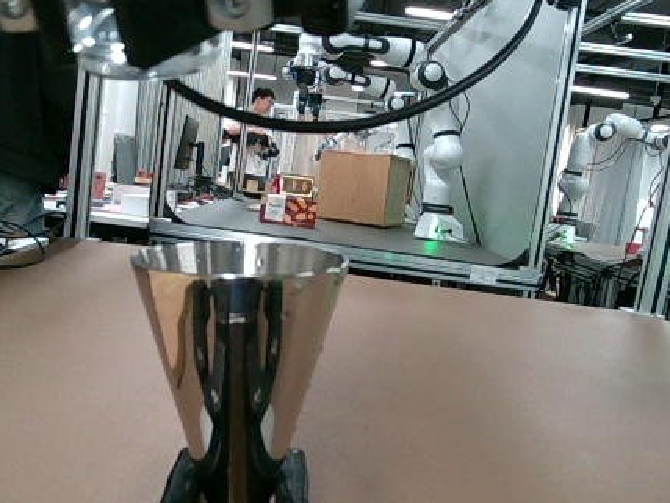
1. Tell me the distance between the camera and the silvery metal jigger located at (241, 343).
0.11 metres
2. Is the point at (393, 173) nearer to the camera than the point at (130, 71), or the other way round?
the point at (130, 71)
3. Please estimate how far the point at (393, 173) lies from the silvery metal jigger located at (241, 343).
2.76 metres
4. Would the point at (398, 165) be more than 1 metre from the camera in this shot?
yes
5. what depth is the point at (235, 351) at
0.11 metres
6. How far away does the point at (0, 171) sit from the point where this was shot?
1.32 metres
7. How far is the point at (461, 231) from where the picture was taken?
2.53 metres
